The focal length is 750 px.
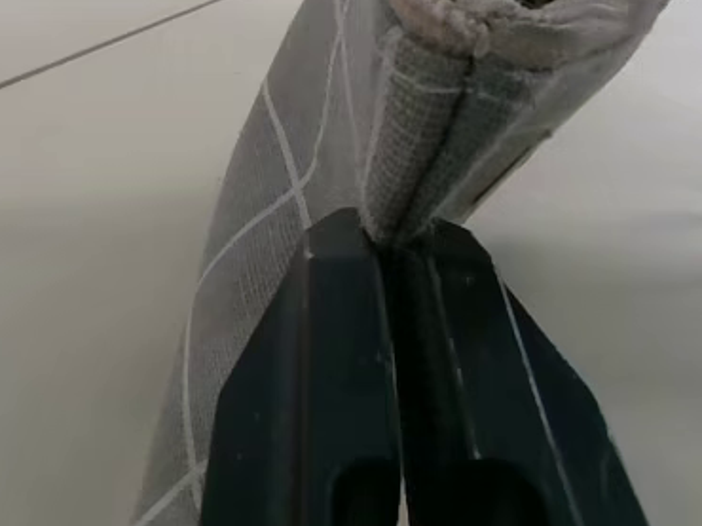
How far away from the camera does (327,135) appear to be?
0.381 ft

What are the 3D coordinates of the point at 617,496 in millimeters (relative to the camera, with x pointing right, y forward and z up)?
(21, 62, -18)

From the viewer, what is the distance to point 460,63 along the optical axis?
0.063 meters

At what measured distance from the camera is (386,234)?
0.253ft

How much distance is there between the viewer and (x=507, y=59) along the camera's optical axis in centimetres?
6.3

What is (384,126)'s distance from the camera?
0.070 metres

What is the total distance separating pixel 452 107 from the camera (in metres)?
0.066

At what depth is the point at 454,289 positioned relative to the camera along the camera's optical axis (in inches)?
2.76

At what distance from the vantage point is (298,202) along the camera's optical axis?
123mm

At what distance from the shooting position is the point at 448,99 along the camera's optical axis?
2.58 inches
